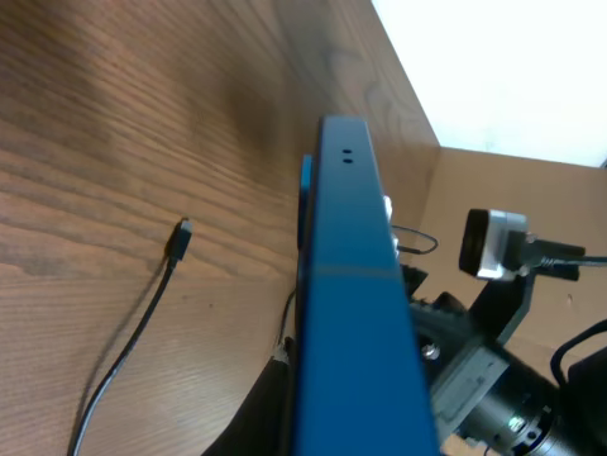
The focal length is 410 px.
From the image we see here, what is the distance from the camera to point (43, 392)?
24.4cm

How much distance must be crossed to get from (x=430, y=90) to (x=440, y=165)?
34.6 centimetres

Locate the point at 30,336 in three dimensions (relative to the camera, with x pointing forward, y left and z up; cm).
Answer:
(23.1, 15.0, -6.0)

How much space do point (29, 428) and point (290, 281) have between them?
0.289 m

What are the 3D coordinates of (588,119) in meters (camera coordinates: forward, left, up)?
(0.693, -0.501, 0.190)

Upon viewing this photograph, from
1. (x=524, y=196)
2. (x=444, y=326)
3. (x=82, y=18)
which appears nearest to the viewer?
(x=444, y=326)

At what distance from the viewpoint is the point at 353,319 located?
67mm

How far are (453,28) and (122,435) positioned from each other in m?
0.574

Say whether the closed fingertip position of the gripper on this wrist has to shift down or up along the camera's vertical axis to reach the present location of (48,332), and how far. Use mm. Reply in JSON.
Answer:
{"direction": "down", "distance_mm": 26}

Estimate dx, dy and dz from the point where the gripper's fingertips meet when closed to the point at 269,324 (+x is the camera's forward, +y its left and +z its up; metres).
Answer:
(0.373, 0.041, -0.076)

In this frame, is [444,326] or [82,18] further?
[82,18]

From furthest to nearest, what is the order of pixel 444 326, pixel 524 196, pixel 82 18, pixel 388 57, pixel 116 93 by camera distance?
pixel 524 196
pixel 388 57
pixel 116 93
pixel 82 18
pixel 444 326

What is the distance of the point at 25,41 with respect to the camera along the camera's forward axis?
195 mm

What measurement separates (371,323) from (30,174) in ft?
0.690

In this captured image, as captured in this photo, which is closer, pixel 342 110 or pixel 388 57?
pixel 342 110

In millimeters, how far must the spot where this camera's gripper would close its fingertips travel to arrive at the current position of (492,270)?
172

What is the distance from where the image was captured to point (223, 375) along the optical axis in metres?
0.408

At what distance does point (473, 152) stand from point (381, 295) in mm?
1051

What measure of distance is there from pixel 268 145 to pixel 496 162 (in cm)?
79.5

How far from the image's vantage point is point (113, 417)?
0.971 ft

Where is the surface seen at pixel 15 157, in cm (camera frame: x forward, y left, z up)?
(20.3, 13.9, 3.4)

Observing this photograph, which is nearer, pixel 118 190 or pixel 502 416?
pixel 502 416

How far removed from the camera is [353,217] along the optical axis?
9.2 centimetres

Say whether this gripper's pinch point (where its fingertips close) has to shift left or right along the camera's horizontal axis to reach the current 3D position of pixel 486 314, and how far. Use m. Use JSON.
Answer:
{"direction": "right", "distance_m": 0.111}

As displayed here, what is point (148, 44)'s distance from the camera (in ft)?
0.823

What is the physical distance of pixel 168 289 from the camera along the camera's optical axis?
0.315 m

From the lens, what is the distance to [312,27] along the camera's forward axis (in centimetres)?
40.3
